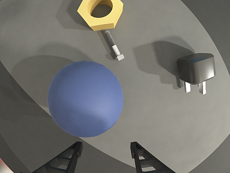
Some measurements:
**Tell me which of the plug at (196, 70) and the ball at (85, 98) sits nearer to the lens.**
Of the two, the plug at (196, 70) and the ball at (85, 98), the one nearest the camera is the ball.

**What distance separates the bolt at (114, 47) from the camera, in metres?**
From where the picture was taken, the bolt at (114, 47) is about 0.111 m away.

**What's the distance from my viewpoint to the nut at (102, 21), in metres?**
From the viewpoint of this photo, the nut at (102, 21) is 0.091 m away.

